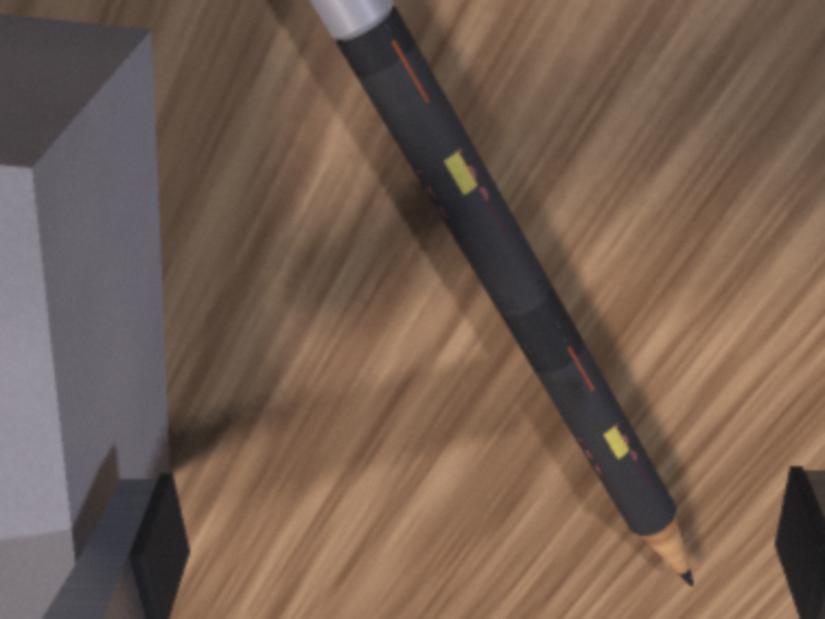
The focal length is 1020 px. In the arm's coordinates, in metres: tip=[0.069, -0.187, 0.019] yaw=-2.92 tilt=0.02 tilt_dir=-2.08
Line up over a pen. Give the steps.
Pen: at (482, 224)
Going straight down, the gripper lands at: (476, 350)
Offset right in the picture ≈ 0.000 m
Offset up in the picture ≈ 0.028 m
Picture right, in the arm's axes = (cos(yaw), sin(yaw)) = (cos(-2.92), sin(-2.92)) = (-0.976, -0.220)
Picture up, in the arm's axes = (-sin(yaw), cos(yaw)) = (0.220, -0.976)
Move = offset right × picture right + offset up × picture up = 0.000 × (-0.976, -0.220) + 0.028 × (0.220, -0.976) = (0.006, -0.027) m
Target = tip + move = (0.069, -0.187) + (0.006, -0.027) = (0.075, -0.214) m
Distance to move = √(0.006² + (-0.027)²) = 0.028 m
Already lined up (within 0.02 m)? 0.028 ≥ 0.02, so no
